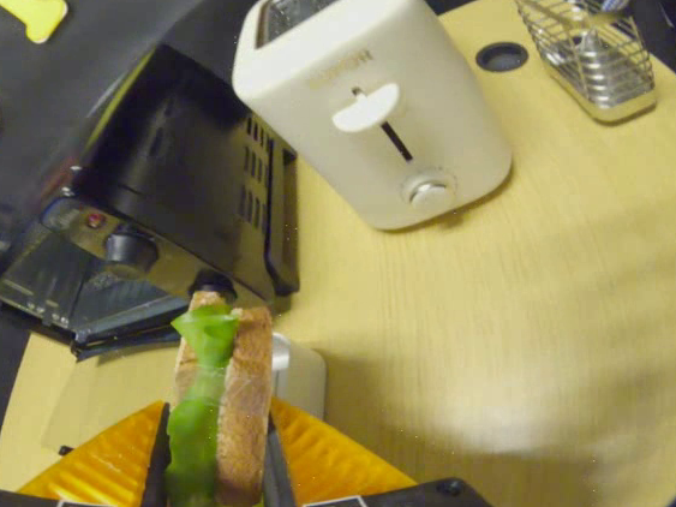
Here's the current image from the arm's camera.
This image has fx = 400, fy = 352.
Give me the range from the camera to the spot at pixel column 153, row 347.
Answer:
15.7 in
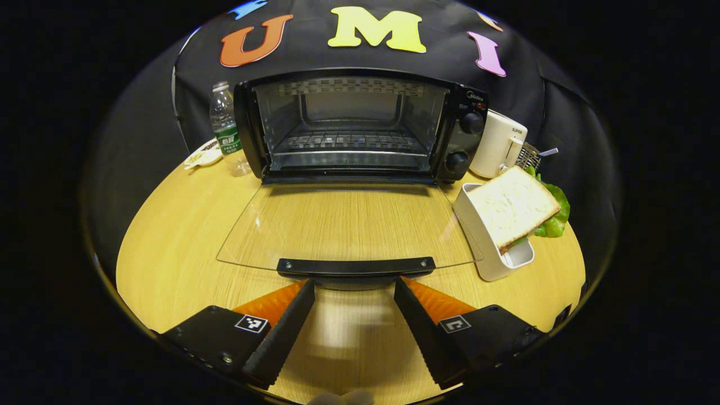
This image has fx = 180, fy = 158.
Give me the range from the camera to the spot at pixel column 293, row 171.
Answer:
9.8 in
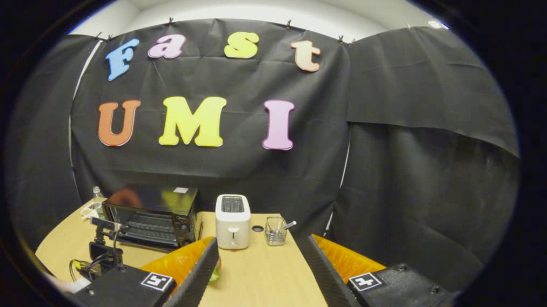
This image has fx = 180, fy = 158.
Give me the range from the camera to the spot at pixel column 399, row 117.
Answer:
24.9 in
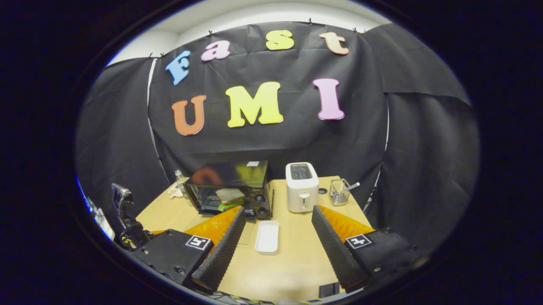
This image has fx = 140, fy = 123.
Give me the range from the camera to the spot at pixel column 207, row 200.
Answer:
21.7 in
